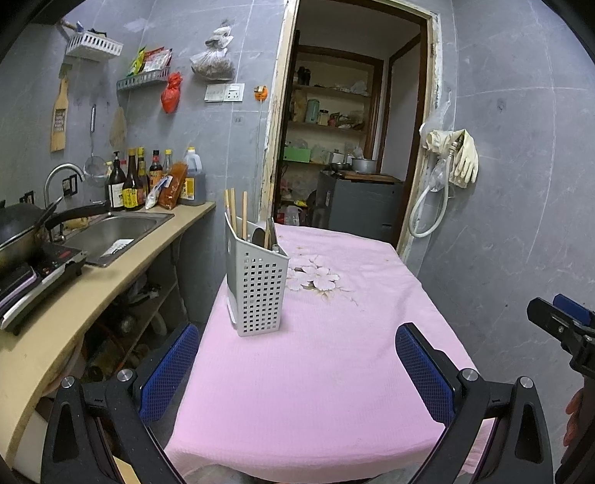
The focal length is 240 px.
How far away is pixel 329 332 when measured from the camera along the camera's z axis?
0.385 m

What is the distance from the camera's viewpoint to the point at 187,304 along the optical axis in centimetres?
123.2

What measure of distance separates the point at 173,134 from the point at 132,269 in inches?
29.38

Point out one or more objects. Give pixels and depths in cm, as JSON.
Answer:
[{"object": "white holder", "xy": [259, 289], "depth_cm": 32.7}, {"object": "sink", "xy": [116, 231], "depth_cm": 77.8}]

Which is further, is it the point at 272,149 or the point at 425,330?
the point at 272,149

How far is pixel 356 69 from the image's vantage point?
1.901 m

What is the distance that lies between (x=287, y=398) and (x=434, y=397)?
0.250m

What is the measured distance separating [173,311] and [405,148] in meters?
1.836

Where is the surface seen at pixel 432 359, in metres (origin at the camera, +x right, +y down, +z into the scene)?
(0.051, 0.043, 0.071)

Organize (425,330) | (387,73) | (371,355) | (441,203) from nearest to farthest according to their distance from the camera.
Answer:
(371,355) < (425,330) < (441,203) < (387,73)

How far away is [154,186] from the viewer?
3.047ft

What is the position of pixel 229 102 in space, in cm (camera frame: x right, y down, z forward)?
(-29.3, -60.7, 87.3)

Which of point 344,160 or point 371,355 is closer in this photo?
point 371,355

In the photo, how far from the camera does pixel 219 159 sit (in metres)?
0.972

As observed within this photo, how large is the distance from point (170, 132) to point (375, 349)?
3.749 feet

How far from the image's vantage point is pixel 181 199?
0.939m

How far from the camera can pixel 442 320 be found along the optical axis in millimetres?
432

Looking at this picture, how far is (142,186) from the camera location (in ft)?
2.859
